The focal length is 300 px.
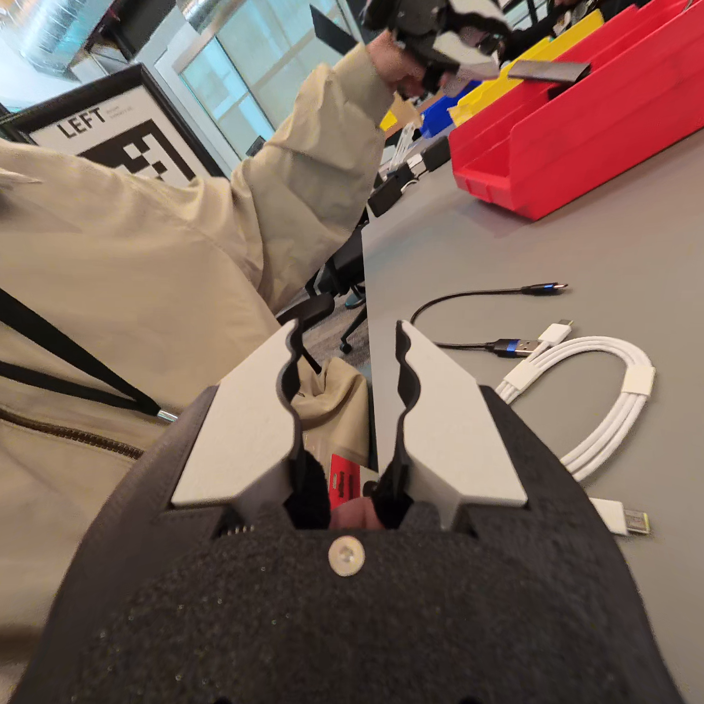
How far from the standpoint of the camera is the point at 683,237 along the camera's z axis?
0.21 m

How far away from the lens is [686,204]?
23.1 centimetres

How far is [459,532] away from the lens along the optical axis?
66 mm

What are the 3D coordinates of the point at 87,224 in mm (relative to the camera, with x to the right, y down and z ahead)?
(-251, -121, 281)

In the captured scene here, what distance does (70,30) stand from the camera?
2403 mm

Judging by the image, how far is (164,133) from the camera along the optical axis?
1.776 feet

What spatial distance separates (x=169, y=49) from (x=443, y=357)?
5.74 meters

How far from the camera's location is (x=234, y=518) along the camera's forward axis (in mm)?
63

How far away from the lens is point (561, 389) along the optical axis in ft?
0.59

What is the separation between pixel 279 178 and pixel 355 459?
37.1cm

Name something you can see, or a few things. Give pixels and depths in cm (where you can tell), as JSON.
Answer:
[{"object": "flat grey tabletop", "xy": [571, 247], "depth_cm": 26.9}, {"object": "coiled white cable", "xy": [594, 403]}]

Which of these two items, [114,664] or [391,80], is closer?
[114,664]

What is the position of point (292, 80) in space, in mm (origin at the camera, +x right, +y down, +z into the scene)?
(-811, -3718, 4045)

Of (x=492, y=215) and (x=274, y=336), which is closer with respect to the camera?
(x=274, y=336)

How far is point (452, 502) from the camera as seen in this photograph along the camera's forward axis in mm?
63

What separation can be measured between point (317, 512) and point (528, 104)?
0.58 m

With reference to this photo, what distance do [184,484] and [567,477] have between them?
0.09m

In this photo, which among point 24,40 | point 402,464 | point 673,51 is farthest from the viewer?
point 24,40
